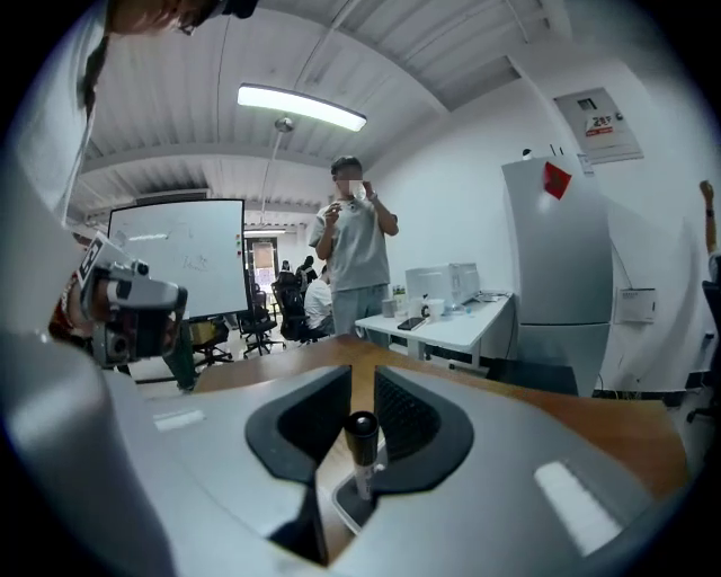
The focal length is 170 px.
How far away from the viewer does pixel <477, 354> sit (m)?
Approximately 1.33m.

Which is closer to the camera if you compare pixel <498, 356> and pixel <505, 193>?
Going with pixel <505, 193>.

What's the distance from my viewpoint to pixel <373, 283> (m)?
The camera is 1.04m from pixel <373, 283>.

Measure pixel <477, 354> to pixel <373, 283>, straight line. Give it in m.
Around 1.22m.

